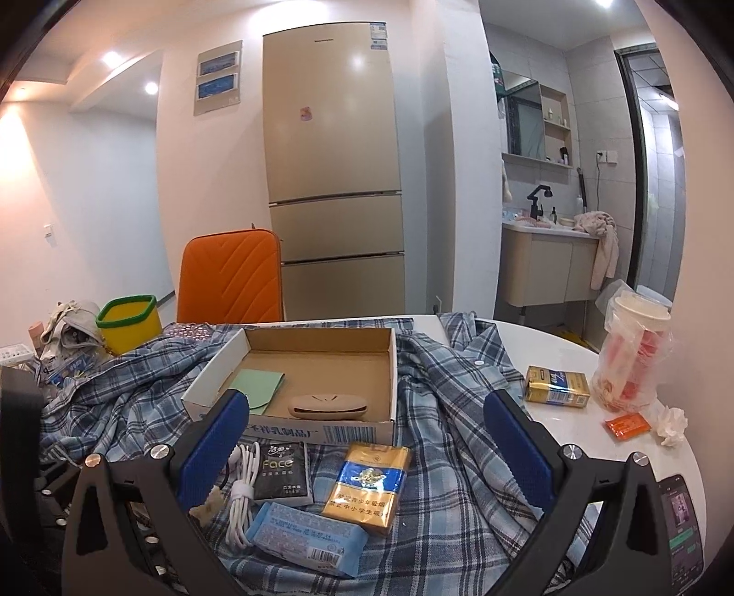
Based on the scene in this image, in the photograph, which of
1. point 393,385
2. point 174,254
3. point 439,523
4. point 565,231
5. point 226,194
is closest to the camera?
point 439,523

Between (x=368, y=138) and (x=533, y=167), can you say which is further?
(x=533, y=167)

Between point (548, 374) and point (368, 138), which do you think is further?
point (368, 138)

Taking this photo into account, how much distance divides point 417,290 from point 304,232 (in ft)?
2.985

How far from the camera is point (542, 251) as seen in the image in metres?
1.192

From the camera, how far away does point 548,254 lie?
1.199 metres

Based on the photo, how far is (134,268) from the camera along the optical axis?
229.0cm

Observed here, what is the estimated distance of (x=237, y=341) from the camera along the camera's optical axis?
15.69 inches

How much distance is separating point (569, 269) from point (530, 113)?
3.425 feet

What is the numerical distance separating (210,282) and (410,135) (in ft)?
4.422

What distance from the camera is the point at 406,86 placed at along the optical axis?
4.082 feet

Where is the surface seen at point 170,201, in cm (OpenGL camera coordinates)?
(-123.3, 68.0, -137.0)

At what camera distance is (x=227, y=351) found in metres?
0.371

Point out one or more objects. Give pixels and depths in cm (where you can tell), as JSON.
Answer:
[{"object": "open cardboard box", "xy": [394, 366], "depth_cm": 30.9}, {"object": "bagged cup", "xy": [632, 358]}, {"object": "yellow cup", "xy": [128, 321], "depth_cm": 37.5}, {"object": "phone", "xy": [678, 518]}, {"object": "orange chair", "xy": [229, 279], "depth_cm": 61.5}, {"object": "green pouch", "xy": [257, 385], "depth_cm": 33.7}]

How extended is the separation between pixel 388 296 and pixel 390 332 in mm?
773

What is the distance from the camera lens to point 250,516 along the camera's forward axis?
165mm

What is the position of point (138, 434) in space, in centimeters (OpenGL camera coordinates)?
(-27.0, -14.9, -22.7)

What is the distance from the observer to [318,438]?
0.253 metres
